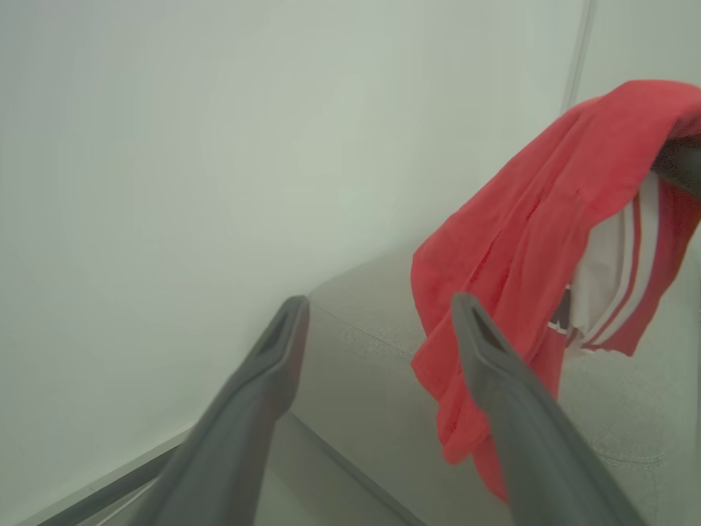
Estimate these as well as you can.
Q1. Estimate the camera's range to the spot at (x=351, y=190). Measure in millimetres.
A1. 774 mm

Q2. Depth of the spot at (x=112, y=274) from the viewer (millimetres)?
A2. 510 mm

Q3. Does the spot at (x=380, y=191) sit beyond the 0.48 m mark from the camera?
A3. yes

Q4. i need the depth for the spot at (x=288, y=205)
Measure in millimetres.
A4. 676 mm

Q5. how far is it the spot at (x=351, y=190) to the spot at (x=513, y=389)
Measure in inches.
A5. 28.7 in

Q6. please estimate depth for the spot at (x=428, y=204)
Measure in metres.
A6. 0.993 m

